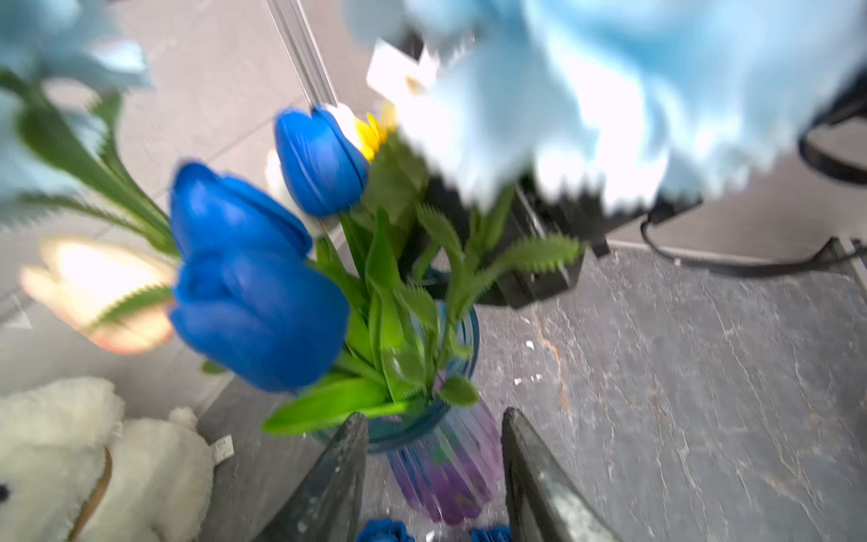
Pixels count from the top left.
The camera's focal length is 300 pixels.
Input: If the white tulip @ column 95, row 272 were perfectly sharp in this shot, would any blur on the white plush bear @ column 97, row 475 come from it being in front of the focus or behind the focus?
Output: behind the focus
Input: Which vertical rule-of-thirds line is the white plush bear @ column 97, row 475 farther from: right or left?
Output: right
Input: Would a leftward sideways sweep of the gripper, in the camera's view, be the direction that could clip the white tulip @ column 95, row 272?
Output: yes
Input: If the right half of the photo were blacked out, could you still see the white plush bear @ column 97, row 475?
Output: yes
